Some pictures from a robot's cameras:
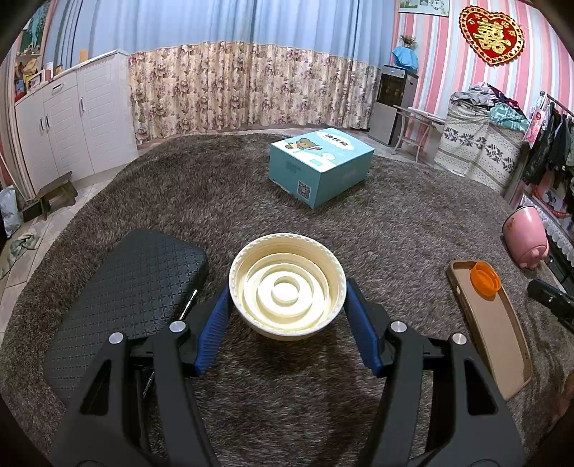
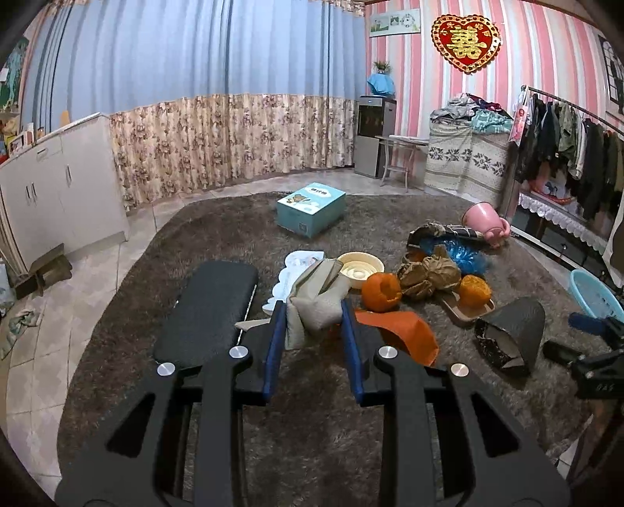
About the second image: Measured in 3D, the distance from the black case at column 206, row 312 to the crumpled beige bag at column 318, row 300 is 15.7 centimetres.
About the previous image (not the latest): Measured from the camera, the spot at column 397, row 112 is 206.8 centimetres away.
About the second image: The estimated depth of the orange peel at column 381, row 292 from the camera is 24.3 centimetres.
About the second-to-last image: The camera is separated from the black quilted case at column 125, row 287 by 11.6 centimetres.
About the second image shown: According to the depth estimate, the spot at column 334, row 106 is 253.3 centimetres from the camera.
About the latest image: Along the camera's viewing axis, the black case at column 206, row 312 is 22.5 centimetres out.
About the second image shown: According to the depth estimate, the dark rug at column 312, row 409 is 15.8 centimetres from the camera.
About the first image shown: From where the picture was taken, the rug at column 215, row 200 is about 21.3 centimetres away.
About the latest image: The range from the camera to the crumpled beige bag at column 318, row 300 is 12.2 centimetres.
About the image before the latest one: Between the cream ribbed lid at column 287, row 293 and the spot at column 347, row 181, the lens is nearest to the cream ribbed lid at column 287, row 293.
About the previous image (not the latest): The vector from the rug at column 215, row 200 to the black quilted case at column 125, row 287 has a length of 12.3 centimetres.
